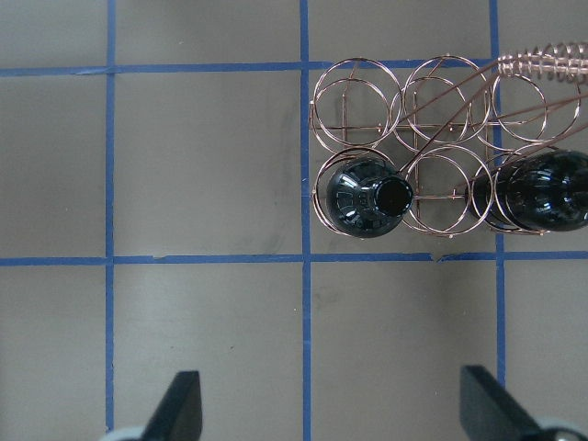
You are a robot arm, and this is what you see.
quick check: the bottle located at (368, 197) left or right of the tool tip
Right
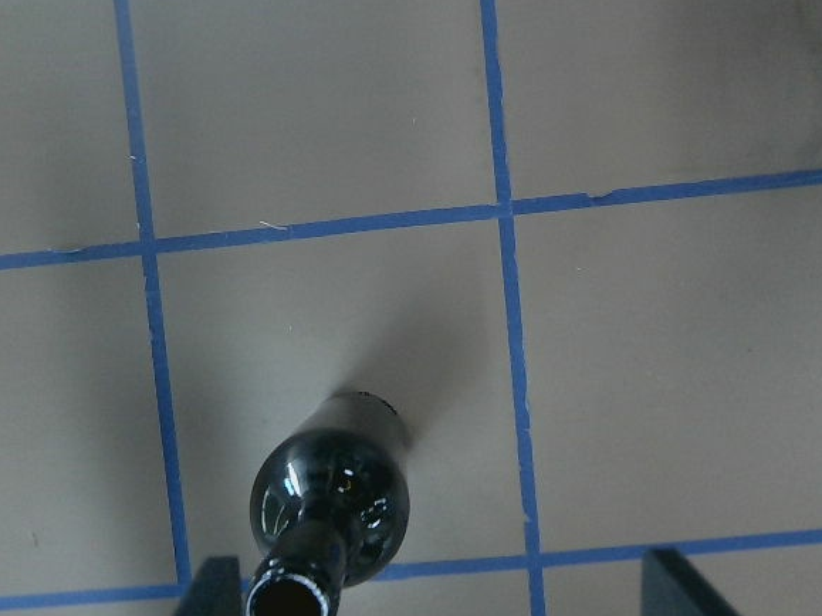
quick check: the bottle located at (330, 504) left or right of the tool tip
Left
